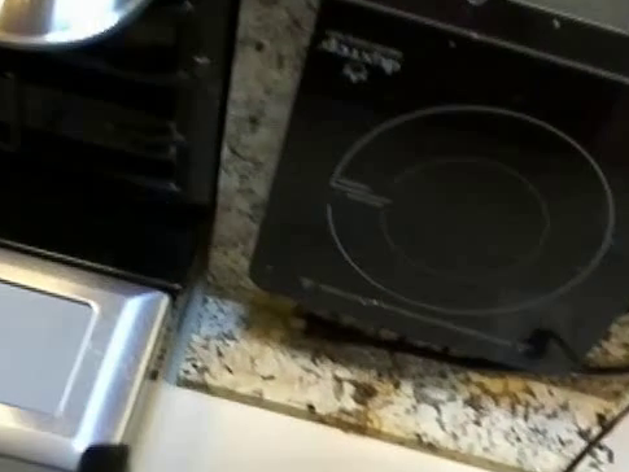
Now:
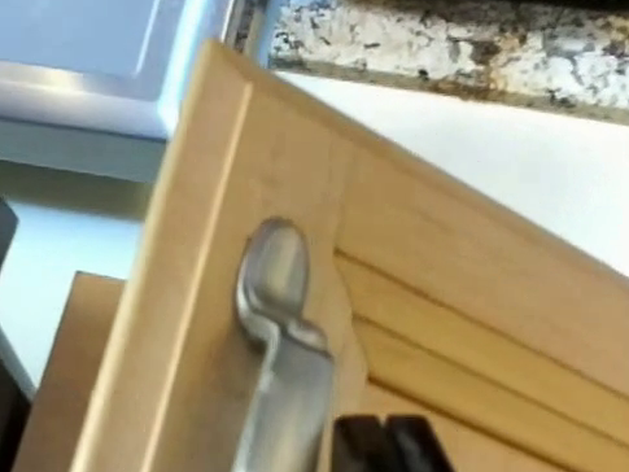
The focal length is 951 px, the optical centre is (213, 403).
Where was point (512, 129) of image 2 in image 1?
[385, 465]
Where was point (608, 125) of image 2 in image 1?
[466, 467]
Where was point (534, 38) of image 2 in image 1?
[406, 385]
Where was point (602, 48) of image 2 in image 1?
[462, 400]
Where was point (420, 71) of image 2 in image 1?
[309, 406]
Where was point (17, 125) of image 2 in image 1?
out of view
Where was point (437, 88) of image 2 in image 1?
[322, 421]
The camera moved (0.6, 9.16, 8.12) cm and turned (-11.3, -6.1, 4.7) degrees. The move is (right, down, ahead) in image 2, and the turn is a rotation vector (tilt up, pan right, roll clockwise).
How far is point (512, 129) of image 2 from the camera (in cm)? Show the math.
Same point in image 1: (385, 465)
Lens distortion: small
Without the rotation = (385, 465) rotated by (11.3, 6.1, -4.7) degrees = (491, 257)
Shift in y = 257 - 129 = 128 px
Pixels from centre = 257 - 403 = -146 px
Depth = (focal length * move down - pixels from centre * move ahead) / shift = (951 * 9.16 - (-146) * 8.12) / 128 = (8711.16 - (-1185.52)) / 128 = 9896.68 / 128 = 77.3 cm
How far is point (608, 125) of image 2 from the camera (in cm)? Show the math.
Same point in image 1: (466, 467)
Lens distortion: small
Without the rotation = (466, 467) rotated by (11.3, 6.1, -4.7) degrees = (578, 251)
Shift in y = 251 - 125 = 126 px
Pixels from centre = 251 - 403 = -152 px
Depth = (focal length * move down - pixels from centre * move ahead) / shift = (951 * 9.16 - (-152) * 8.12) / 126 = (8711.16 - (-1234.24)) / 126 = 9945.4 / 126 = 78.9 cm
